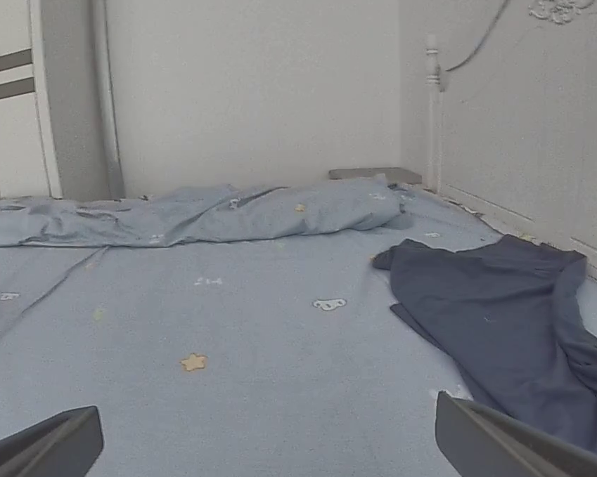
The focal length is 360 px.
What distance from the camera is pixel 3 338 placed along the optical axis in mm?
441

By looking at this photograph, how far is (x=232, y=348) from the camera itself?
467 mm

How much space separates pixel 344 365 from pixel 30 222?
967mm

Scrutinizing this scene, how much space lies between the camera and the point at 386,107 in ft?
6.125

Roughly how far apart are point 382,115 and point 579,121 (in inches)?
51.62

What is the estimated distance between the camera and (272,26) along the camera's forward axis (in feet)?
5.521

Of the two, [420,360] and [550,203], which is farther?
[550,203]

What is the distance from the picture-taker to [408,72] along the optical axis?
1683mm

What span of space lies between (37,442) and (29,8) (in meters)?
1.756

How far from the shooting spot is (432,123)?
133.6 centimetres

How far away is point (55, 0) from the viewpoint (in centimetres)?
118.9

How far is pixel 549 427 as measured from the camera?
29.1 centimetres

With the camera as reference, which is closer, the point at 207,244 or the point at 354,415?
the point at 354,415

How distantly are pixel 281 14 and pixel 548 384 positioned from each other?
74.15 inches

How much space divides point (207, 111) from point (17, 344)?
1.580 metres

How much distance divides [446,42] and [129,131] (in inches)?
61.83

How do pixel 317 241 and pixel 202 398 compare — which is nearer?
pixel 202 398

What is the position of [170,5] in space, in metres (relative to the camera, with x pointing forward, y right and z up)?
(1.592, -0.635, 1.197)

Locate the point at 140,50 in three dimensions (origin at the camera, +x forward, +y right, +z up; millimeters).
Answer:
(1648, -803, 979)

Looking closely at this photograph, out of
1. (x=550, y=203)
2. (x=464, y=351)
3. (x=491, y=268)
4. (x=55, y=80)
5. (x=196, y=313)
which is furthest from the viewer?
(x=55, y=80)

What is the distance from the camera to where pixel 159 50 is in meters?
1.658

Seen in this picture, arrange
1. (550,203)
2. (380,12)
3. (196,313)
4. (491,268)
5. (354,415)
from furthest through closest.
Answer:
(380,12) > (550,203) > (491,268) > (196,313) > (354,415)

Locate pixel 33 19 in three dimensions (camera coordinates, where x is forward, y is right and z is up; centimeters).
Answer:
(110.4, -106.2, 90.1)
